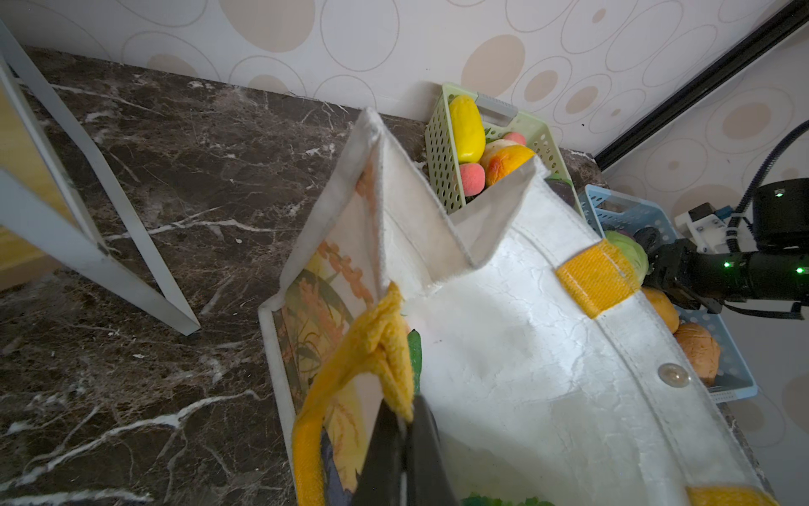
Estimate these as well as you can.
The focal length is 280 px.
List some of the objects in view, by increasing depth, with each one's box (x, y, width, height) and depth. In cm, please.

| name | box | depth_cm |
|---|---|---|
| orange yellow toy fruit | [484, 144, 52, 44] | 37.1 |
| yellow toy mango | [449, 95, 37, 69] | 37.5 |
| orange yellow toy fruit | [674, 323, 47, 63] | 40.0 |
| blue plastic basket | [579, 185, 179, 218] | 40.7 |
| green plastic basket | [425, 83, 146, 131] | 47.2 |

